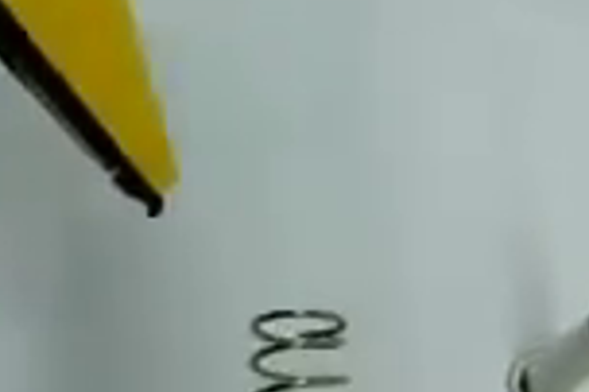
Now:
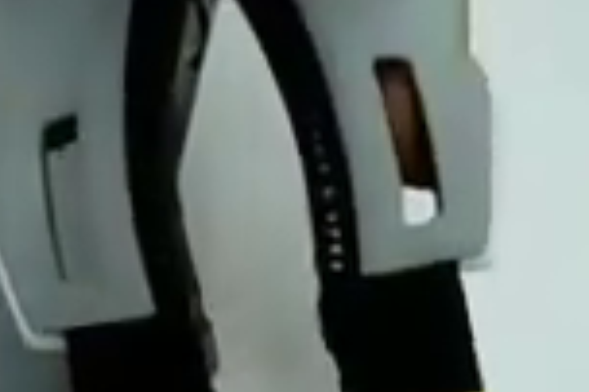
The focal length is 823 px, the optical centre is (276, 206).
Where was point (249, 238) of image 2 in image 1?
out of view
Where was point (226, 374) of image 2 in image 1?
out of view
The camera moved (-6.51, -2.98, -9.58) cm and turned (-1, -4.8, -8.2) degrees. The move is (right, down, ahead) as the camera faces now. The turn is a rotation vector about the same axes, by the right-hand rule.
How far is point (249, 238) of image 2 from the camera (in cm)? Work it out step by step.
In image 1: out of view, so can't triangulate
Depth ≈ 31.8 cm
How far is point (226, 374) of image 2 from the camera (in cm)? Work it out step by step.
In image 1: out of view, so can't triangulate
Depth ≈ 29.7 cm
